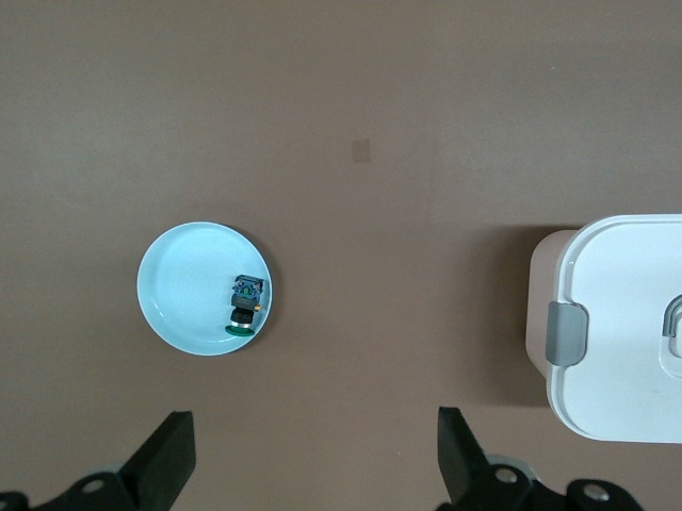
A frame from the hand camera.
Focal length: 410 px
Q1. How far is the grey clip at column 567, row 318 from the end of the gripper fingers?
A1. My estimate: 13.2 inches.

